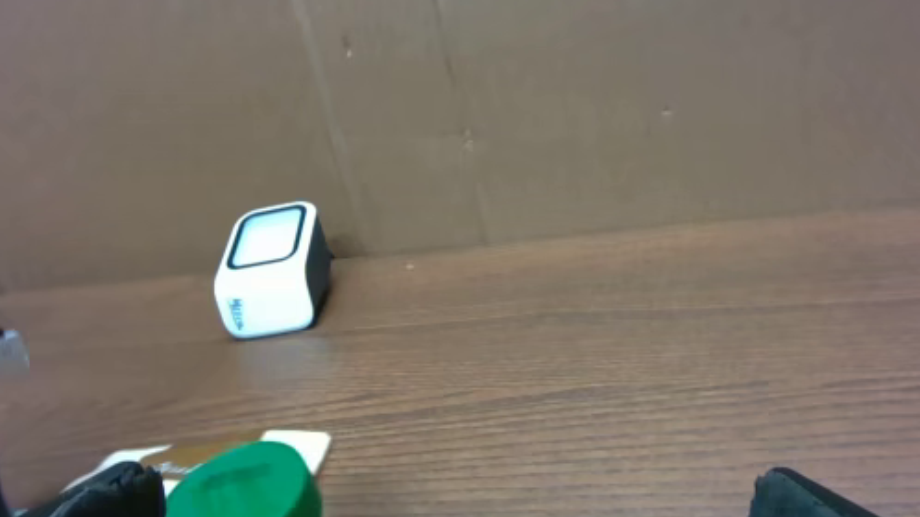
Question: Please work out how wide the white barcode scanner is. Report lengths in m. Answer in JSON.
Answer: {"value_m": 0.109}

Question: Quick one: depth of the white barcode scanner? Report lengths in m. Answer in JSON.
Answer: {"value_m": 0.553}

